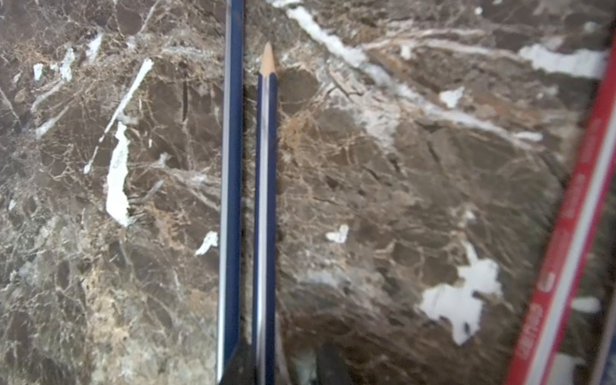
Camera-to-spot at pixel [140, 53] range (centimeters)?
14.8 centimeters
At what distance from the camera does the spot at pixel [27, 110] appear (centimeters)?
16.3 centimeters
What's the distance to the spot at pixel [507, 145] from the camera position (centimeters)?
10.0 centimeters
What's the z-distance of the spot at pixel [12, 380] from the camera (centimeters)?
13.4 centimeters
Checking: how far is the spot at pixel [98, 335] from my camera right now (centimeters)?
12.5 centimeters
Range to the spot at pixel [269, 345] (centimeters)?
10.4 centimeters
